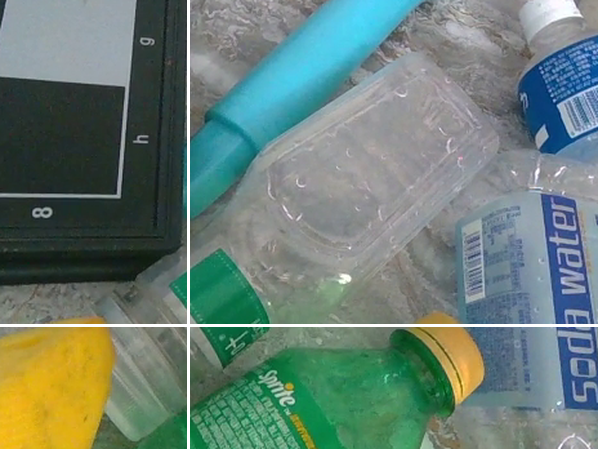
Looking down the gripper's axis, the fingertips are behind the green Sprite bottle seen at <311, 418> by 2.1cm.
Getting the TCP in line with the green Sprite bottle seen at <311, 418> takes 1.3cm left and 4.9cm down.
